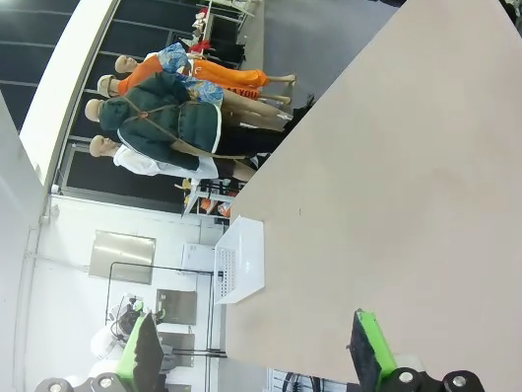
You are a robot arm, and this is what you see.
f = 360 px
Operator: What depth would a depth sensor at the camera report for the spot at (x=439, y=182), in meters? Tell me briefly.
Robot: The camera is 0.429 m from the spot at (x=439, y=182).
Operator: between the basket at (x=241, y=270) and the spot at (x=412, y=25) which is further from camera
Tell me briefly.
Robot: The farther one is the basket at (x=241, y=270).
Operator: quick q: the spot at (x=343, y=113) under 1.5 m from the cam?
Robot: yes
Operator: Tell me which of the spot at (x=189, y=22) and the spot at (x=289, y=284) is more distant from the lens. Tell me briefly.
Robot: Farther: the spot at (x=189, y=22)
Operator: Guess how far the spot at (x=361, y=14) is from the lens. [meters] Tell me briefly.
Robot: Around 2.190 m.
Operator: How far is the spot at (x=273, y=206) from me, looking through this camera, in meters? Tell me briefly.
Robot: 0.968 m or so.
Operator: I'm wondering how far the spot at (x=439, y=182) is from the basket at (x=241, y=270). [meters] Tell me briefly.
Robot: Close to 0.634 m.
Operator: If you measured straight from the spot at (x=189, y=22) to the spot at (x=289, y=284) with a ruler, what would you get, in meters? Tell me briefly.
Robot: I get 5.636 m.
